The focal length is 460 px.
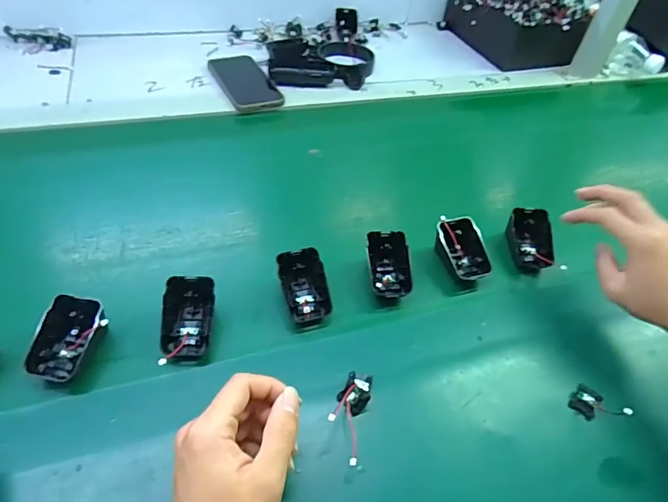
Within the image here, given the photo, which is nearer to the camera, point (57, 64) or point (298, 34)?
point (57, 64)

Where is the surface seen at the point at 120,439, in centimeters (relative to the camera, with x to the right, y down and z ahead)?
(-16.5, 14.6, 35.5)

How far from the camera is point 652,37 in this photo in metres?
0.92

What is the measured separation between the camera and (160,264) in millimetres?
472

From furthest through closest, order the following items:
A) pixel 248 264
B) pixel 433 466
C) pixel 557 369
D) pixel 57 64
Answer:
1. pixel 57 64
2. pixel 248 264
3. pixel 557 369
4. pixel 433 466

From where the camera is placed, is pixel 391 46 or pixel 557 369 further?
pixel 391 46

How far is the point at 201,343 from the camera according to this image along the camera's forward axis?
1.347 feet

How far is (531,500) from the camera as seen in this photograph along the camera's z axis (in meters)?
0.35

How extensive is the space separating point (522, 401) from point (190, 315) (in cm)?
30.8

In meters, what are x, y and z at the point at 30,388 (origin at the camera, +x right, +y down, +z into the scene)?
(-0.251, 0.114, 0.380)

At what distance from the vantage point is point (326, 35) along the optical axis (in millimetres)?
885

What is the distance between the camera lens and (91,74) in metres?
0.72

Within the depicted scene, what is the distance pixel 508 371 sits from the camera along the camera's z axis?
0.42 meters

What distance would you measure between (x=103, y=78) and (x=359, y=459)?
67.4cm

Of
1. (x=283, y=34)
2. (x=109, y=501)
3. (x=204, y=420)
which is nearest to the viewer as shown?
(x=204, y=420)

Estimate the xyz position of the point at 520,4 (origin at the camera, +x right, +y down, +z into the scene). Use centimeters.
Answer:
(33.9, -44.8, 83.3)

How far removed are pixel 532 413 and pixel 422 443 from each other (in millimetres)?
105

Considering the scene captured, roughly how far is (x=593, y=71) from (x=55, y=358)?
38.59 inches

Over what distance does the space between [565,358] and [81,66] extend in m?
0.79

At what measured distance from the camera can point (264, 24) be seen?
0.85 m

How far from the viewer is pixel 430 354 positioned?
42.6 centimetres

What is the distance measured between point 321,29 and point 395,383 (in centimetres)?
73.8

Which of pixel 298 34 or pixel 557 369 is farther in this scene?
pixel 298 34
